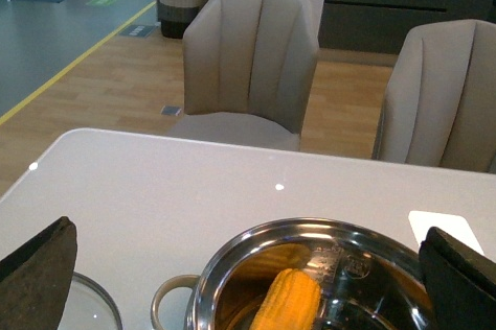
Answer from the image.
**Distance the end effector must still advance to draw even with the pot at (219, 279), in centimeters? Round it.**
~18 cm

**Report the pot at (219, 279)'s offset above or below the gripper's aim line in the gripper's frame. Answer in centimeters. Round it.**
down 21 cm

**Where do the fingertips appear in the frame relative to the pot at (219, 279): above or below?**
above

